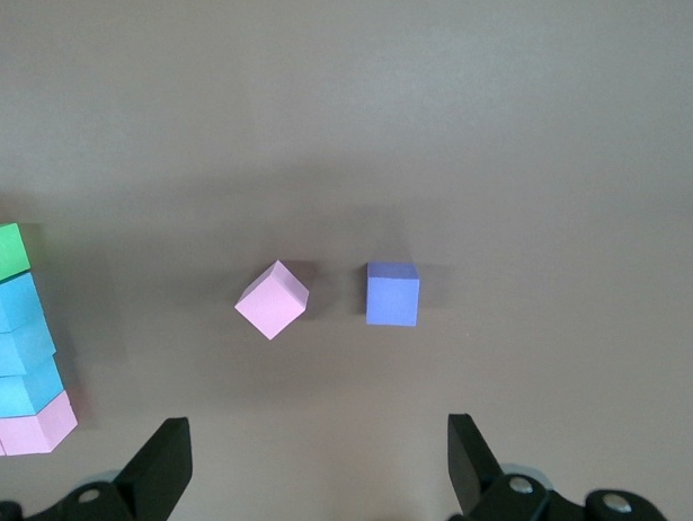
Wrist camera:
Point (52, 112) and point (595, 483) differ in depth, and the closer of them is point (52, 112).
The distance from the camera to point (123, 400) is 63.4 cm.
Along the camera's viewing axis, point (607, 60) is 48.1 cm out.
Measured from the camera, point (619, 12) is 46.7 cm away.
The estimated depth of point (8, 25) from the camera is 48.9 cm.
The range from the camera to point (539, 262) is 55.3 cm.
